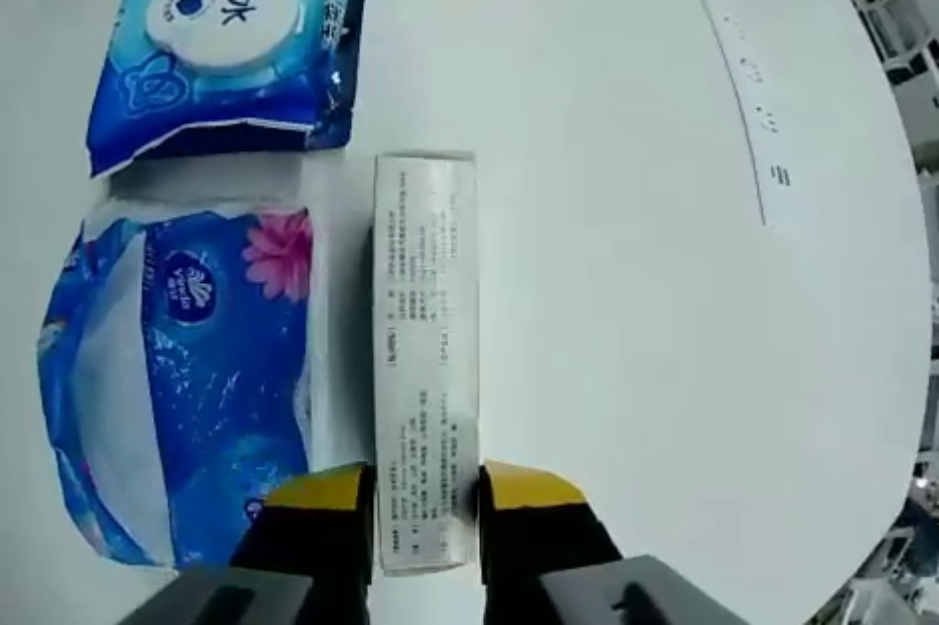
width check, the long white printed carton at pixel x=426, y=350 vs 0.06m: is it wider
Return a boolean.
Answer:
False
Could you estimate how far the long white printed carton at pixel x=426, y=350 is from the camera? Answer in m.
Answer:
0.105m
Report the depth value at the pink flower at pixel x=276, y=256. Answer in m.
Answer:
0.127m
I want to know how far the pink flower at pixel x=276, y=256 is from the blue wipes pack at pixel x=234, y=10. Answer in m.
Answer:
0.107m
